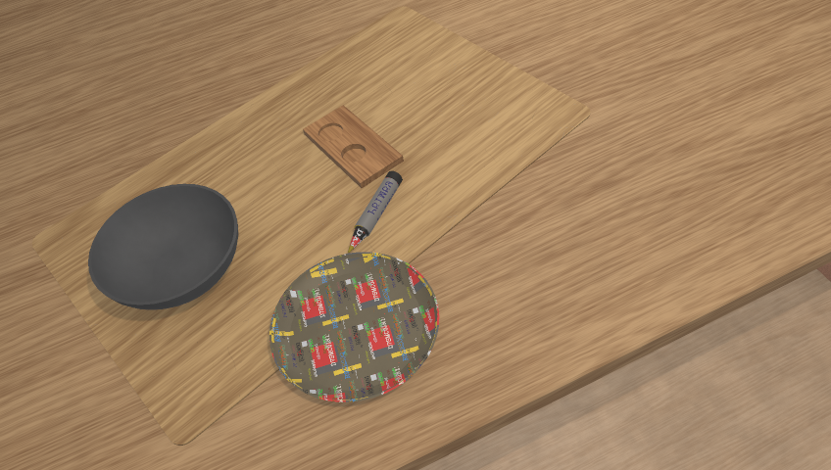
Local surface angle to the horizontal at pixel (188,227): 36 deg
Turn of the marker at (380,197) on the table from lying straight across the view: 65 deg
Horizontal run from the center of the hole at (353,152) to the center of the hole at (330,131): 4.6 centimetres
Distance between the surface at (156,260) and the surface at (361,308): 22.5 centimetres
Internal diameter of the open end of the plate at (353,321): 15.0 centimetres
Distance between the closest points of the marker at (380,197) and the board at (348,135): 1.1 centimetres
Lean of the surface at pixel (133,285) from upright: 52 deg
